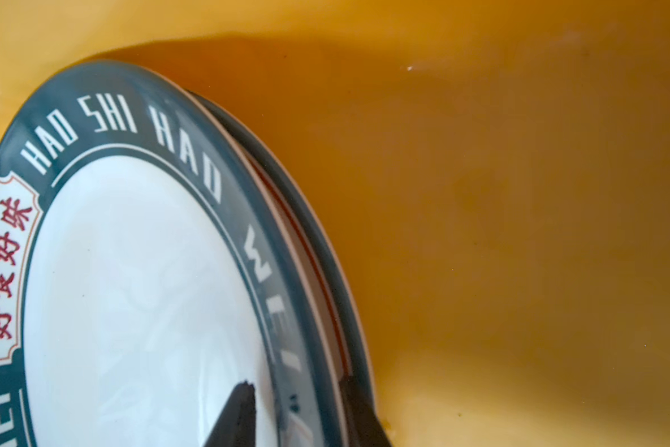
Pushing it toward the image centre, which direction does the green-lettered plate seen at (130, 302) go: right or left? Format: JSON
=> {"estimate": "right"}
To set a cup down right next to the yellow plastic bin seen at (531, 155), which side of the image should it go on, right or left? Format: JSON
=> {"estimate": "right"}
